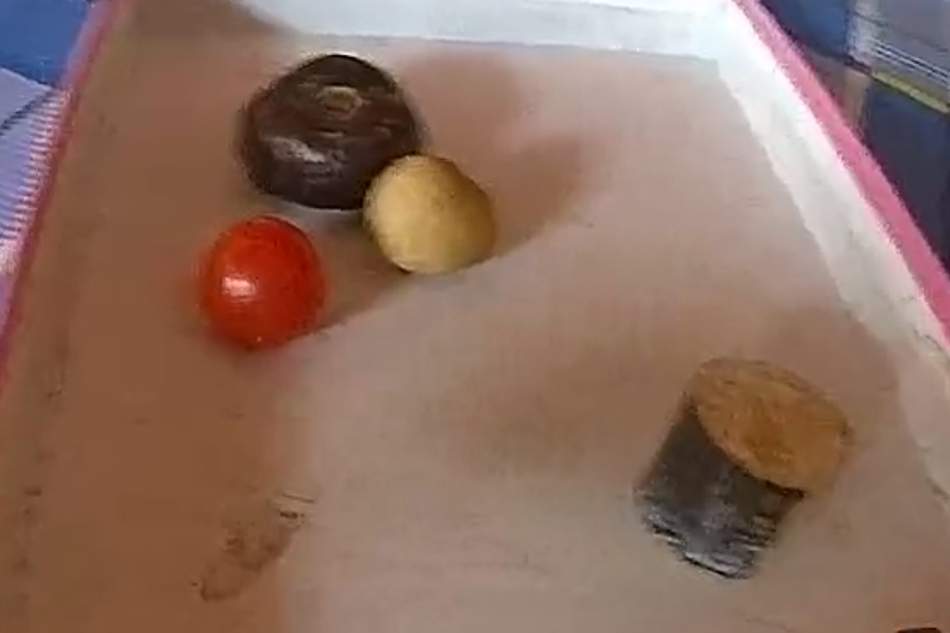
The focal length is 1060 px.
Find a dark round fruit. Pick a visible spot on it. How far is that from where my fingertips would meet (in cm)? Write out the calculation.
Where the fingertips would meet: pixel (412, 595), depth ≈ 13.1 cm
Dark round fruit: pixel (333, 129), depth ≈ 23.6 cm
Forward = object depth − fingertip depth = 23.6 − 13.1 = 10.5 cm
Right of the fingertips ≈ -1.8 cm
Down from the fingertips ≈ -7.8 cm
Total distance = √(forward² + right² + down²) = √(10.5² + (-1.8)² + (-7.8)²) = 13.2 cm
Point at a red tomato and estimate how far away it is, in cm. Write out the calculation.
Pixel: (259, 284)
Opposite edges: (199, 306), (322, 261)
Size in the image = √((322 − 199)² + (306 − 261)²) = 131 px
Actual size ≈ 2.6 cm
Distance = focal length × actual size ÷ size in the image = 1060 × 2.6 ÷ 131 = 21.0 cm
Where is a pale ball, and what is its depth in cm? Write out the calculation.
Pixel: (427, 210)
Opposite edges: (396, 161), (460, 271)
Size in the image = √((460 − 396)² + (271 − 161)²) = 127 px
Actual size ≈ 2.7 cm
Distance = focal length × actual size ÷ size in the image = 1060 × 2.7 ÷ 127 = 22.5 cm
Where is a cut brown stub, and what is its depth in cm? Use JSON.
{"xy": [746, 465], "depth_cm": 17.0}
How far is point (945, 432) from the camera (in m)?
0.202
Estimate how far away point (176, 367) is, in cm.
20.9
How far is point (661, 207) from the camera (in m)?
0.264
